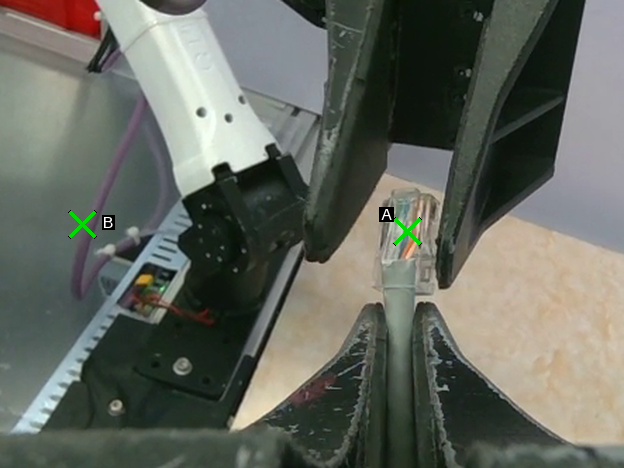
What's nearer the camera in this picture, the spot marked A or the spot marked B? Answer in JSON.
{"result": "spot marked A"}
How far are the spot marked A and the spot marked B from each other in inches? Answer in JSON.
{"result_in": 20.0}
